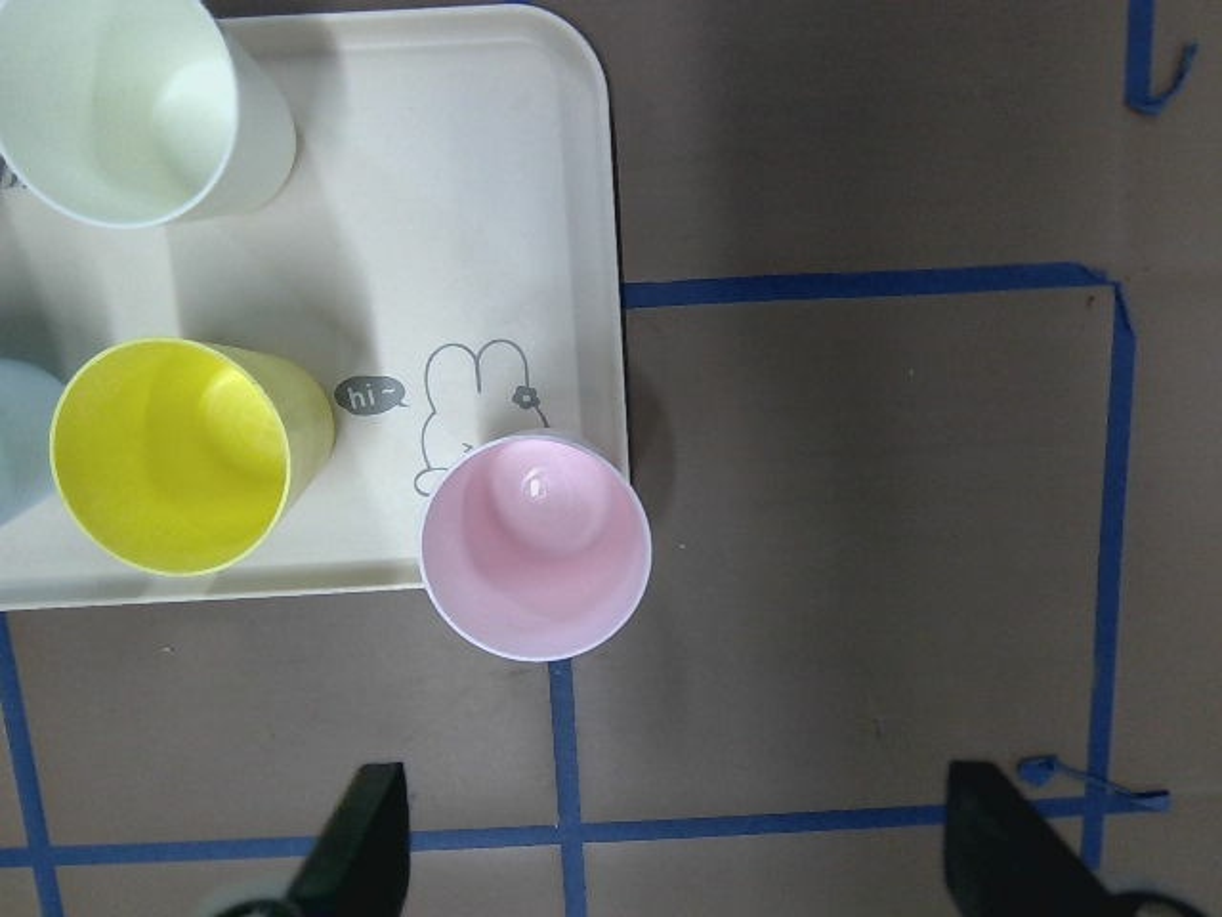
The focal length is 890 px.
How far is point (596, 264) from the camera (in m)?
0.350
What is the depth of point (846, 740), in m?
0.397
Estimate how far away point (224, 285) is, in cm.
35.0
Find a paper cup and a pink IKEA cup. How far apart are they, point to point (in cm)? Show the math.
Paper cup: pixel (188, 444), depth ≈ 33.9 cm
Pink IKEA cup: pixel (537, 549), depth ≈ 37.4 cm
Gap across the image ≈ 13.8 cm
Depth gap = 37.4 - 33.9 = 3.5 cm
Total distance = √(gap across the image² + depth gap²) = √(13.8² + 3.5²) = 14.2 cm
